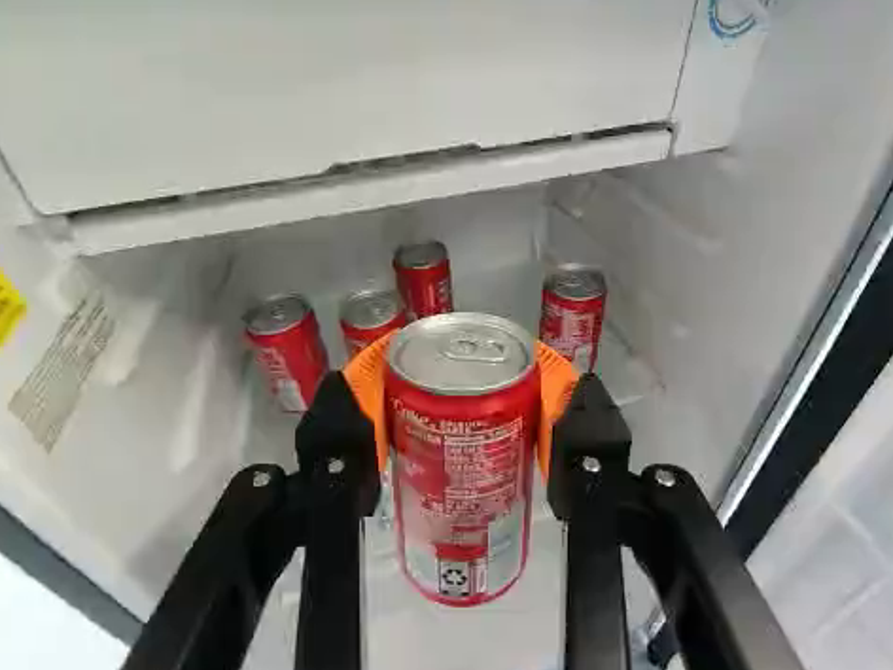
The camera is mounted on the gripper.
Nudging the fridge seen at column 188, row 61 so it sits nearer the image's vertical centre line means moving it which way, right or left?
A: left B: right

B

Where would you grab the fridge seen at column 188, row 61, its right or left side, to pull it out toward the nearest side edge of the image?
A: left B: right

A

